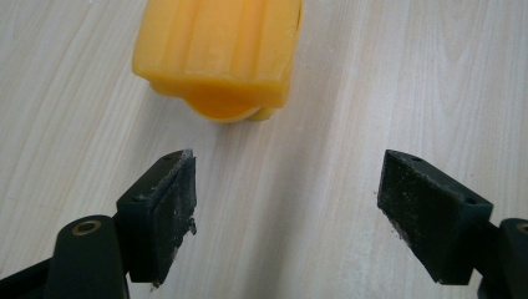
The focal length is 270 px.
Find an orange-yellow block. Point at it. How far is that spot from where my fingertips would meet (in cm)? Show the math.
Where the fingertips would meet: pixel (287, 167), depth ≈ 11.4 cm
Orange-yellow block: pixel (214, 49), depth ≈ 11.6 cm
Ahead = object depth - fingertip depth = 11.6 - 11.4 = 0.2 cm
Right of the fingertips ≈ -3.1 cm
Down from the fingertips ≈ -5.1 cm
Distance = √(ahead² + right² + down²) = √(0.2² + (-3.1)² + (-5.1)²) = 6.0 cm
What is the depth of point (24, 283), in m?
0.057
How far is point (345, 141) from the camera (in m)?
0.192
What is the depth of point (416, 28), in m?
0.208
